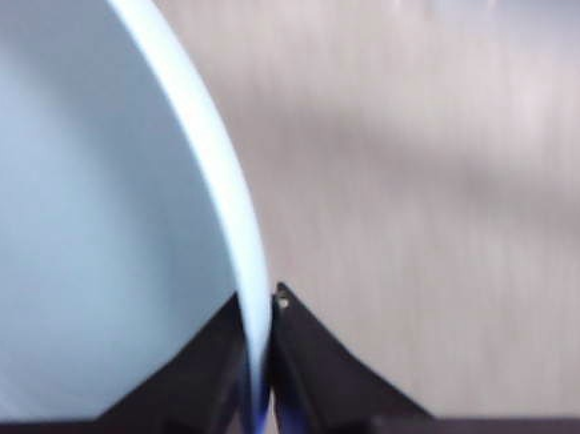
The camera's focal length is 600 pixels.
Comparing how far the spot at (288,3) and the plate seen at (27,196) are from the camera, the nearer is the plate seen at (27,196).
In the comparison between the spot at (568,361) and the spot at (323,352), the closer to the camera is the spot at (323,352).
The spot at (24,24) appears at a camera distance of one hundred forty millimetres.
